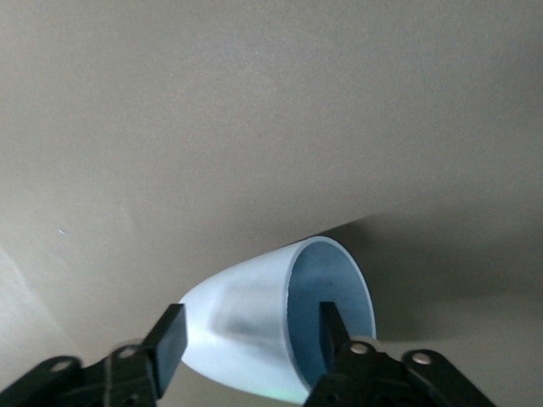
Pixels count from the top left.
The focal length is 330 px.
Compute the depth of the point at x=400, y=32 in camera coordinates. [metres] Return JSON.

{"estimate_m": 0.135}

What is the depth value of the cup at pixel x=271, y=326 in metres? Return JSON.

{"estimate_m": 0.135}

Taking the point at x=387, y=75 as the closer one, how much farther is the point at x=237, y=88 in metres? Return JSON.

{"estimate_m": 0.034}

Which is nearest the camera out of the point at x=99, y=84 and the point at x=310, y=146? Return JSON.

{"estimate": "point at x=310, y=146"}

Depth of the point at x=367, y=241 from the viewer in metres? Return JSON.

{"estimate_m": 0.178}

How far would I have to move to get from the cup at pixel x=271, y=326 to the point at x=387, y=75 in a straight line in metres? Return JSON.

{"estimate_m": 0.119}

